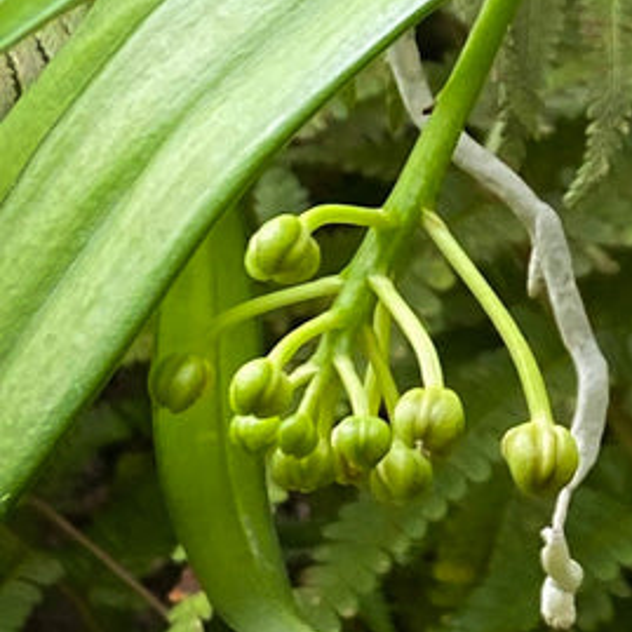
distance from camera to the cluster of flower buds at (358, 377) = 383 mm.
depth of pixel (116, 247) = 342 mm.
distance pixel (1, 278) to the cluster of flower buds at (358, 377) = 56 mm.
pixel (1, 278) z distance from camera = 349 mm.
